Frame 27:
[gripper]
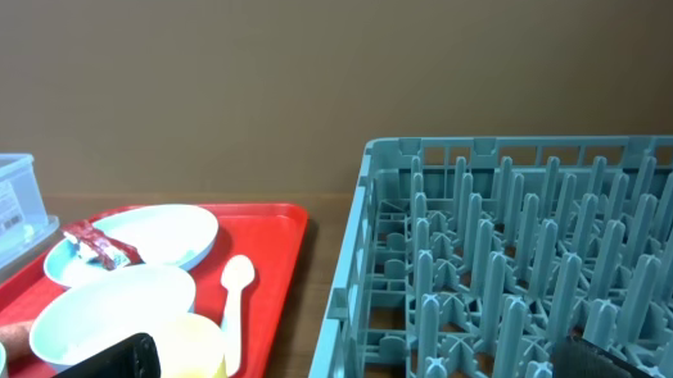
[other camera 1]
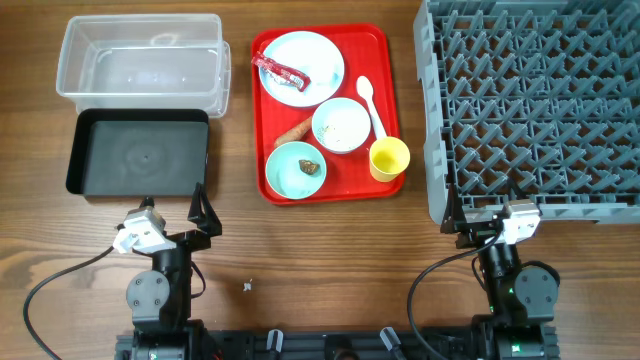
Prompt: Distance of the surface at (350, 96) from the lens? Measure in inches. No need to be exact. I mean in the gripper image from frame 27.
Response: 23

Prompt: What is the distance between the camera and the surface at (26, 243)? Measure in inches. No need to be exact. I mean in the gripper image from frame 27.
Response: 21

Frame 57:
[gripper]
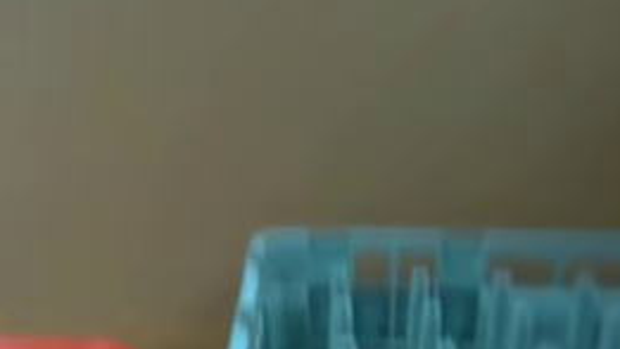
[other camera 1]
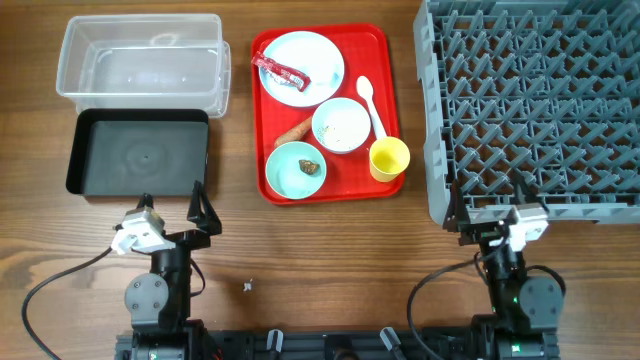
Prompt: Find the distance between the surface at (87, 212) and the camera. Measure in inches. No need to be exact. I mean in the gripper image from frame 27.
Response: 25

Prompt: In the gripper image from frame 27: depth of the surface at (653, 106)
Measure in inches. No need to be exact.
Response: 21

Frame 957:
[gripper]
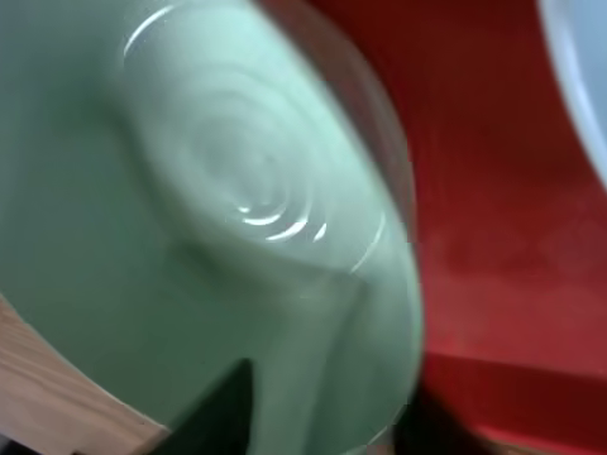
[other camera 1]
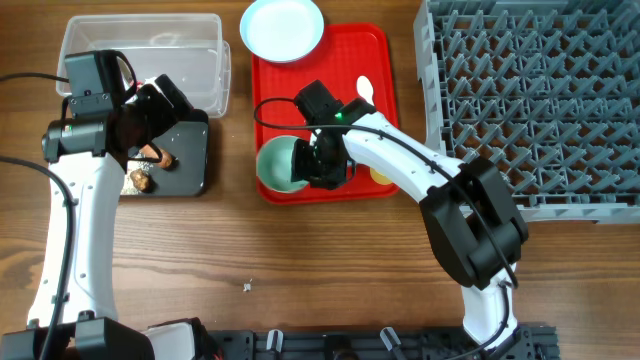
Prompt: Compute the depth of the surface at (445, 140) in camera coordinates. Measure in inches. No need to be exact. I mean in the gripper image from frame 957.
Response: 3

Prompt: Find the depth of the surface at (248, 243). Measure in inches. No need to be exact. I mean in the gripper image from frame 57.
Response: 25

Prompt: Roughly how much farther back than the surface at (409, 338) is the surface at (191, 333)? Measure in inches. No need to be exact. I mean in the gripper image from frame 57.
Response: 4

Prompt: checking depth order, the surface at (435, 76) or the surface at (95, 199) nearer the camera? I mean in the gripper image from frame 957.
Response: surface at (435, 76)

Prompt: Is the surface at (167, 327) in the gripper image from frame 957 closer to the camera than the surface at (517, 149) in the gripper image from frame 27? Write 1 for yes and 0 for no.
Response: 1

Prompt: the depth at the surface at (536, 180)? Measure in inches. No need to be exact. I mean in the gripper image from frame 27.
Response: 20

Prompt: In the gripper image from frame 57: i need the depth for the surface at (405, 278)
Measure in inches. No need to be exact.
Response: 23

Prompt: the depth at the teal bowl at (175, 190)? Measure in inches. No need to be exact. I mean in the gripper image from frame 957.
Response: 5

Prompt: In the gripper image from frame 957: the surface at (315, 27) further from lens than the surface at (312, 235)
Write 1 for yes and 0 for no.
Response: 0

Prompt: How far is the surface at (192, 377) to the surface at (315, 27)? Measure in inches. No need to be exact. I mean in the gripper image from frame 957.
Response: 4

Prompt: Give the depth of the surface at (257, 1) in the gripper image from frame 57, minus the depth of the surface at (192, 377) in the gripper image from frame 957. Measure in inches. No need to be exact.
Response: 18

